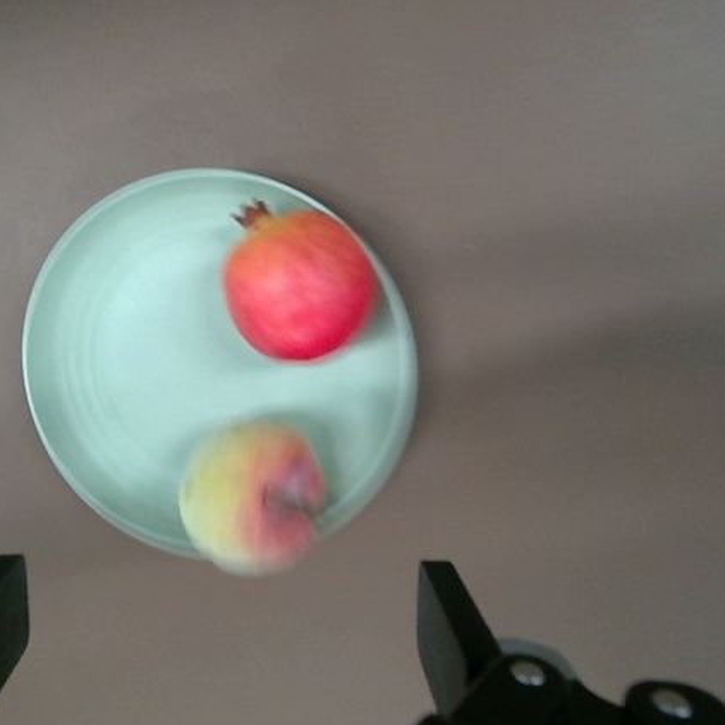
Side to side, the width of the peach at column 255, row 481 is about 8 cm.
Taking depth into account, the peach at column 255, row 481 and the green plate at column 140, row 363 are 11 cm apart.
